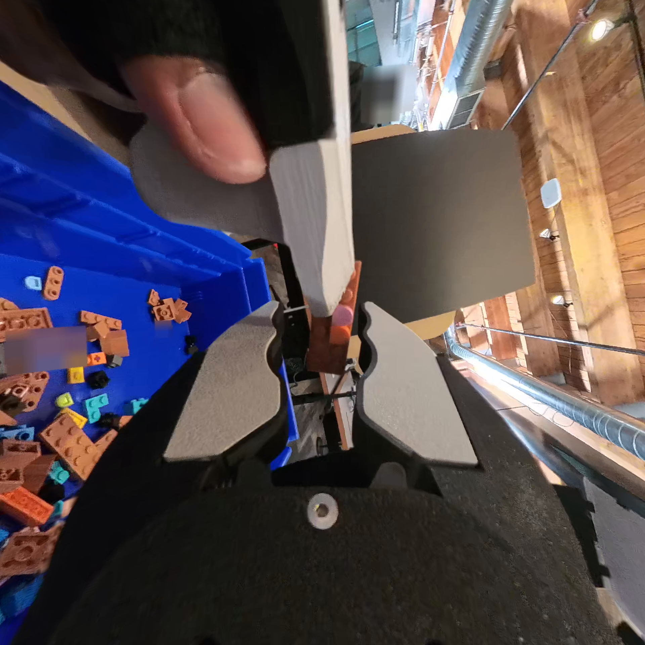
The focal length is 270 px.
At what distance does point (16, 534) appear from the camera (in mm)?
133

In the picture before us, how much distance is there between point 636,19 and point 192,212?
390.5 cm

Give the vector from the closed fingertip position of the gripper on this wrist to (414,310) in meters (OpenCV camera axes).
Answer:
(0.150, -0.011, 0.297)

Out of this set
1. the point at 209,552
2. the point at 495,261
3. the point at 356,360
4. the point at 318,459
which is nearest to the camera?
the point at 209,552

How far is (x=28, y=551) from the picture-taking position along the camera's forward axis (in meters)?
0.135

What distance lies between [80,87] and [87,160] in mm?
38

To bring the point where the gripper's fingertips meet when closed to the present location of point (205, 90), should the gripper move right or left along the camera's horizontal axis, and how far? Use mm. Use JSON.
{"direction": "left", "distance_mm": 22}

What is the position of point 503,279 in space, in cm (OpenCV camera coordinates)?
(32.8, -7.8, 49.0)

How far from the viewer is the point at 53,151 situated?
0.343 ft

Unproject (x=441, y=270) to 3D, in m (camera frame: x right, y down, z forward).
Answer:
(0.197, -0.086, 0.449)

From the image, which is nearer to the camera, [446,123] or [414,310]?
[414,310]

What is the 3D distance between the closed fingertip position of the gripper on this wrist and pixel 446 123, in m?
5.063

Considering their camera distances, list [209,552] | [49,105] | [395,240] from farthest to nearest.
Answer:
[395,240]
[49,105]
[209,552]

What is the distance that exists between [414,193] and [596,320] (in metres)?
3.455

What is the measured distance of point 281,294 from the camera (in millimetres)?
3289

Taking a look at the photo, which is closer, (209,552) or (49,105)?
(209,552)

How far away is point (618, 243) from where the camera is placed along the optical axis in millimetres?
2613

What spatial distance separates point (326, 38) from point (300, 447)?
324.6 cm

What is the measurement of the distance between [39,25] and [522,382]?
4359mm

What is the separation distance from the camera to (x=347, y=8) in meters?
4.936

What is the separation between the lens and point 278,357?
0.346 ft

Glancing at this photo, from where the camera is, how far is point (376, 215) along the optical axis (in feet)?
1.399

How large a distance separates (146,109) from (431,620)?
0.101 metres

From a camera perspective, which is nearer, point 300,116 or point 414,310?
point 300,116

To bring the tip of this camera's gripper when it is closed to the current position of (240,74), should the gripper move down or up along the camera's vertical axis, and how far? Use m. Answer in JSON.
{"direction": "up", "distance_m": 0.041}

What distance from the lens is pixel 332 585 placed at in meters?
0.041

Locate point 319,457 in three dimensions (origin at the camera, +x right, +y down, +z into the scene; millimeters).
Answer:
(-2, 86, 172)
